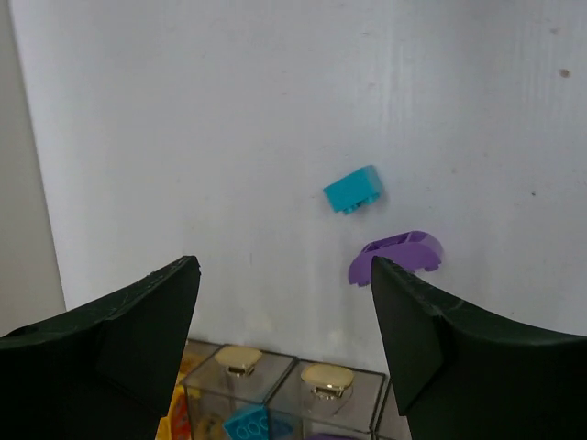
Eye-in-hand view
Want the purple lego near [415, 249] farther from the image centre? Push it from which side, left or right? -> left
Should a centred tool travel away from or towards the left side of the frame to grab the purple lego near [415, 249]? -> away from
